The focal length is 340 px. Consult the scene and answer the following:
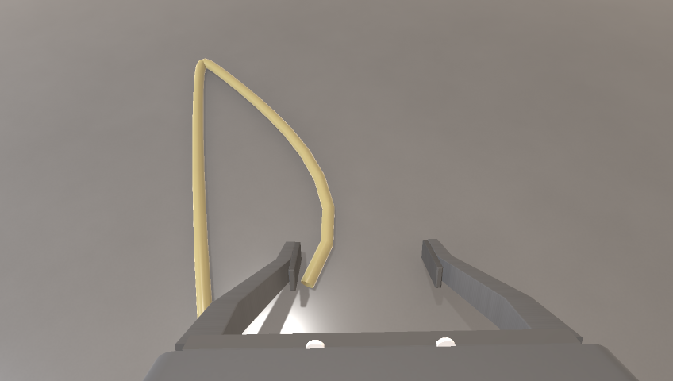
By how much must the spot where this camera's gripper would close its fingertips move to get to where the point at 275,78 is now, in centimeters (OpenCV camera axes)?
(-5.4, -10.6, 7.8)

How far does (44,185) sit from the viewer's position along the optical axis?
0.188m

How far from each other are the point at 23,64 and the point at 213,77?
0.145 metres

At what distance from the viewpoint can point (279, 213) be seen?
176 mm

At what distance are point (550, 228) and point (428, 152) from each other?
0.073 metres

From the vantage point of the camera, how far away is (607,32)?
26.3cm

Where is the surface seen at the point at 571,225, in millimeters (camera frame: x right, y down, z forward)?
(119, 17, 171)

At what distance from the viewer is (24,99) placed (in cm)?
22.7

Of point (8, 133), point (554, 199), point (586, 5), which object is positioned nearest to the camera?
point (554, 199)

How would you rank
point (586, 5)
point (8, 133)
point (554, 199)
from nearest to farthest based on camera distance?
point (554, 199)
point (8, 133)
point (586, 5)

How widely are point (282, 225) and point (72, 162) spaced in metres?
0.133

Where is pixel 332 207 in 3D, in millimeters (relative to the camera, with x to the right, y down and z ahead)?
(-2, 9, 172)

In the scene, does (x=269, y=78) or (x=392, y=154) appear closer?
(x=392, y=154)

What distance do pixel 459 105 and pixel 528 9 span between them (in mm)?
140

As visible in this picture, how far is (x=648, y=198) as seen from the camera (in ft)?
0.587

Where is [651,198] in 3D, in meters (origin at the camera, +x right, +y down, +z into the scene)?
(0.167, 0.004, 0.179)

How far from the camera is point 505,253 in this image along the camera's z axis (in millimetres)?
163

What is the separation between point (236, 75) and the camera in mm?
239

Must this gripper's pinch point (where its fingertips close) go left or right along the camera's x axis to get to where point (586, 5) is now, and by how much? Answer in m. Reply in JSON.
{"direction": "right", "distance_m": 0.200}

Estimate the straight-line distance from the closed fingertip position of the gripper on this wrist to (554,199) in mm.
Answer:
109

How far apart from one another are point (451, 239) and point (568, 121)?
0.393 feet

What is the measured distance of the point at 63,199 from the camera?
0.598ft

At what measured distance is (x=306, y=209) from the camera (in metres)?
0.177

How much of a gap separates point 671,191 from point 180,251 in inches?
10.18
